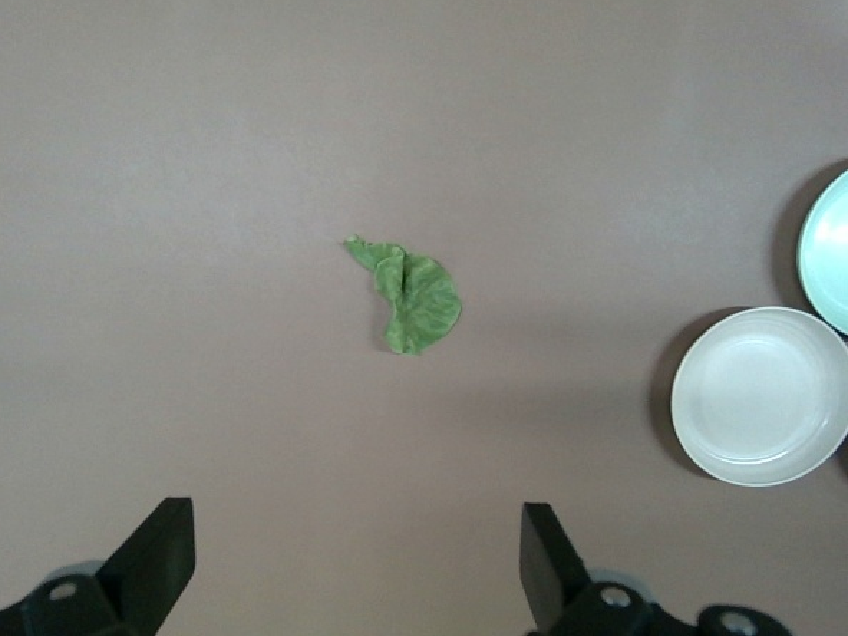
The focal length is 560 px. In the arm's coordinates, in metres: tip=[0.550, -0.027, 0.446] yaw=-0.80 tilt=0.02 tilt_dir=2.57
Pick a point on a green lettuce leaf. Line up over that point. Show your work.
Green lettuce leaf: at (419, 289)
Going straight down, the gripper lands at: (392, 341)
Offset right in the picture ≈ 0.030 m
Offset up in the picture ≈ 0.054 m
Picture right, in the arm's axes = (cos(yaw), sin(yaw)) = (cos(-0.80), sin(-0.80)) = (0.697, -0.717)
Picture up, in the arm's axes = (-sin(yaw), cos(yaw)) = (0.717, 0.697)
Move = offset right · picture right + offset up · picture up = 0.030 · (0.697, -0.717) + 0.054 · (0.717, 0.697) = (0.060, 0.016) m
New position = tip + move = (0.550, -0.027) + (0.060, 0.016) = (0.610, -0.011) m
Length of the move = √(0.060² + 0.016²) = 0.062 m
Lined up before moving (within 0.02 m)? 0.062 ≥ 0.02, so no
